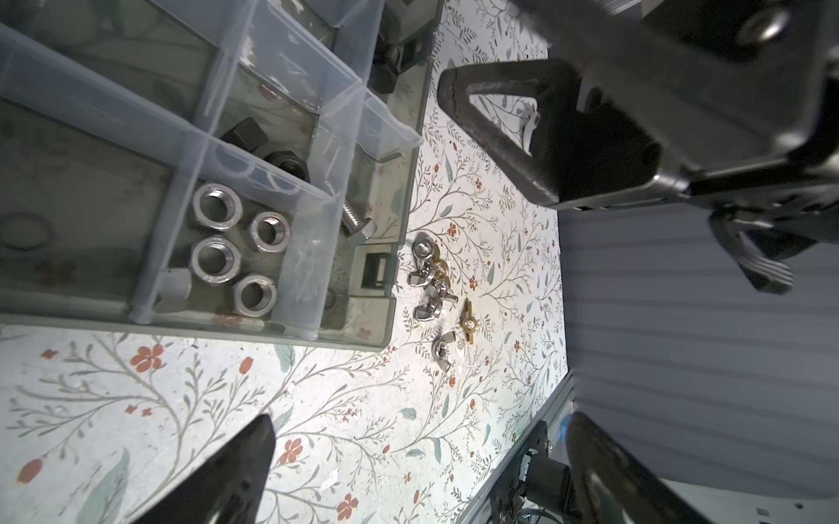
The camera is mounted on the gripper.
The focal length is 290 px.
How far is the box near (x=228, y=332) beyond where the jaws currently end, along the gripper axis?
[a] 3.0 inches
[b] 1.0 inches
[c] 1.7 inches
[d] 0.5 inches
[c] 1.7 inches
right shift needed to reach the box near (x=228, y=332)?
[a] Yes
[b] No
[b] No
